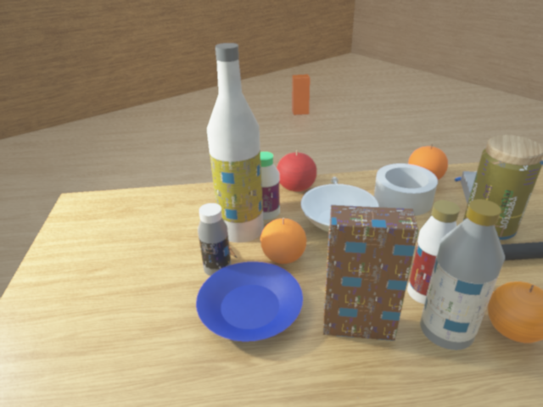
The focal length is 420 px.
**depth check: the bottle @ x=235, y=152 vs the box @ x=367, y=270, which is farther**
bottle

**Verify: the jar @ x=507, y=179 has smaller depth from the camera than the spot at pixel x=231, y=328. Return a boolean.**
False

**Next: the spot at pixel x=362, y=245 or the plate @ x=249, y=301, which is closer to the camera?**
spot at pixel x=362, y=245

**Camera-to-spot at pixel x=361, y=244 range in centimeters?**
44.0

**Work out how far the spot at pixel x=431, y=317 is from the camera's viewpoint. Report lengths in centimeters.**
50.1

